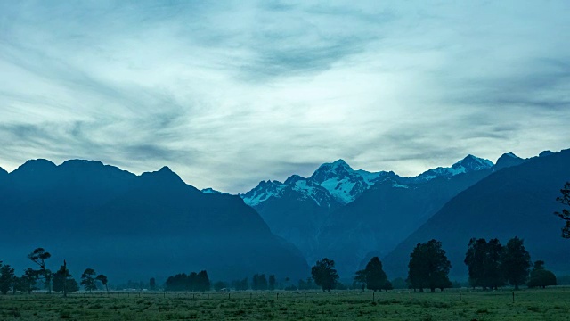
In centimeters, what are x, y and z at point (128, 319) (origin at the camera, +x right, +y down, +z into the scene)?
(-1797, 1828, 6888)

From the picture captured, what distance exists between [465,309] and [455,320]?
17.2 m

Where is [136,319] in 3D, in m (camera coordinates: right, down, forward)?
(-16.97, 18.20, 68.56)

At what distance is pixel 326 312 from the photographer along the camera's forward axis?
256 ft

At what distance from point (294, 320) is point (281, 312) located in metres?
14.5

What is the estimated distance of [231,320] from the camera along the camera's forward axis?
66250 millimetres

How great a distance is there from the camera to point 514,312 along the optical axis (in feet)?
236

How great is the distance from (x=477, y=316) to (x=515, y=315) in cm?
451

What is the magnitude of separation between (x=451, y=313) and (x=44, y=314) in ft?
171

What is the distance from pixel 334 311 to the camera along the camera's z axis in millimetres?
79312

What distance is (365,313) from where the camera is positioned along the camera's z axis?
74.9 metres

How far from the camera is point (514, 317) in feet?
212

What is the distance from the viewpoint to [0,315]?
75562 millimetres

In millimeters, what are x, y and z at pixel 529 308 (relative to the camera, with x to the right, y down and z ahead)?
(31760, 19149, 77812)

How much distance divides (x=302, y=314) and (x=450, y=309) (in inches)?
799

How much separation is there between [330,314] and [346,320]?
10.0m

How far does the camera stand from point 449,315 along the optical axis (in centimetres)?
6938

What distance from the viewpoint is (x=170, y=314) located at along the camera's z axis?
7675 cm
